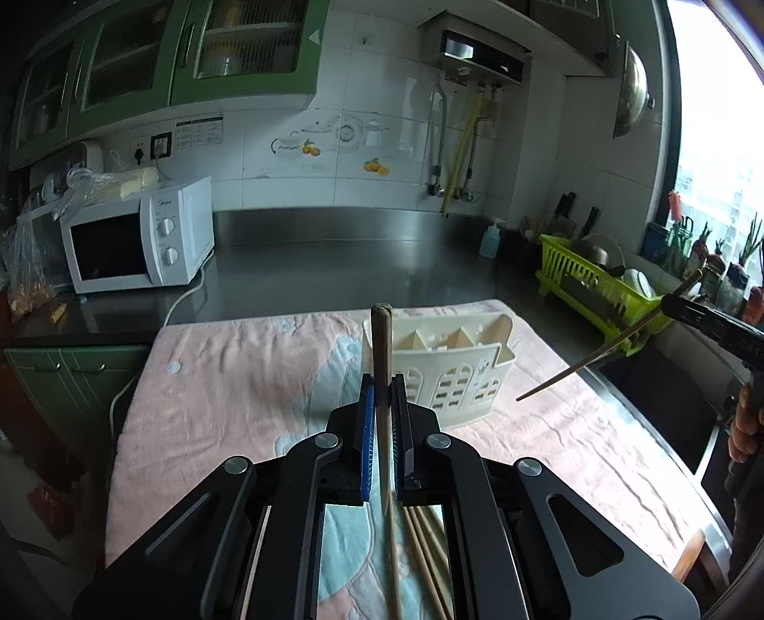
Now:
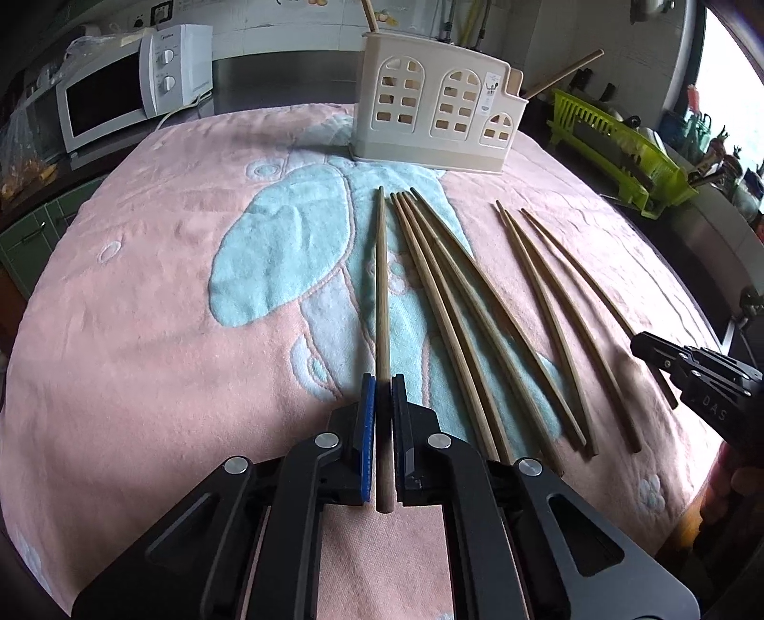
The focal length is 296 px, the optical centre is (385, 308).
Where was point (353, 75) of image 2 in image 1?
[349, 233]
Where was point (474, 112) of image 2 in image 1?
[465, 390]
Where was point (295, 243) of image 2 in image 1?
[335, 546]
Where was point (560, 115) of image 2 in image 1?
[548, 266]
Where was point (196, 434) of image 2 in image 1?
out of view
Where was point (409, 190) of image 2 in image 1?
hidden
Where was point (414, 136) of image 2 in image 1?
hidden
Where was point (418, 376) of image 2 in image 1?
out of view
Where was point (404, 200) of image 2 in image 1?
hidden
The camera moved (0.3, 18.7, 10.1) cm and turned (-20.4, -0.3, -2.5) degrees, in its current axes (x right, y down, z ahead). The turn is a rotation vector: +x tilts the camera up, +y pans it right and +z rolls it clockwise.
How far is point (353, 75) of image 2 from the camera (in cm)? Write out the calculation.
Match in image 1: (349, 233)
Lens distortion: too large to triangulate
Depth by eye ≈ 79.3 cm
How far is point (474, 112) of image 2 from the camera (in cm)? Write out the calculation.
Match in image 1: (465, 390)
Lens distortion: too large to triangulate
Depth by eye ≈ 25.1 cm
